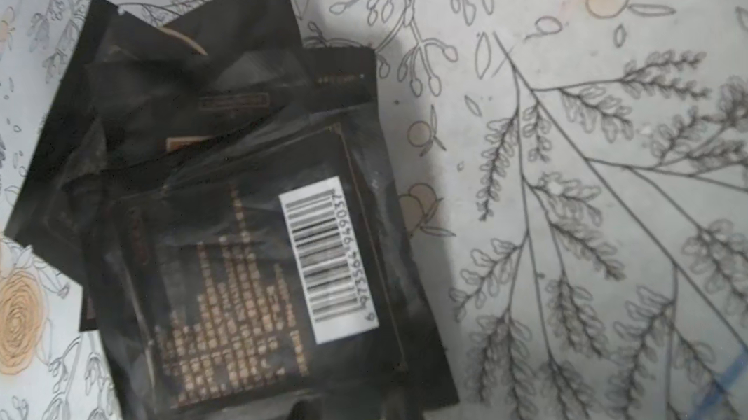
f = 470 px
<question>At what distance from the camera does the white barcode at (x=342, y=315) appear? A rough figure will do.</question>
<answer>0.12 metres.</answer>
